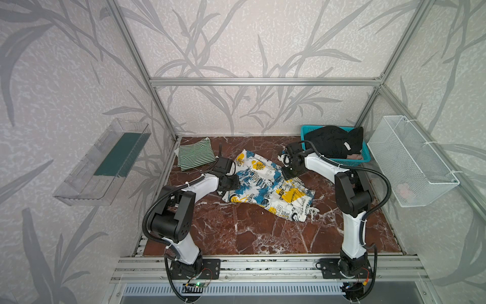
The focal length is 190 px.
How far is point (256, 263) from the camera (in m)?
0.778
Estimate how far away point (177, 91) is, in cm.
102.6
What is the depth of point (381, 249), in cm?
80.4
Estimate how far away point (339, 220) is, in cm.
88.4
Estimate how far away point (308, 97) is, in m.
1.069
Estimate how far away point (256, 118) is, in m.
1.187
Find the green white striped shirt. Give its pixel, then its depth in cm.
(190, 155), 110.3 cm
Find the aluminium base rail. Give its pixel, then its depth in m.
(130, 269), 0.763 m
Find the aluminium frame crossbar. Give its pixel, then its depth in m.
(154, 81), 0.957 m
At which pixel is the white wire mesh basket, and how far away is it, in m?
(411, 179), 0.785 m
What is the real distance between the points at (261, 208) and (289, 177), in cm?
20.1
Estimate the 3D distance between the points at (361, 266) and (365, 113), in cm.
82.1
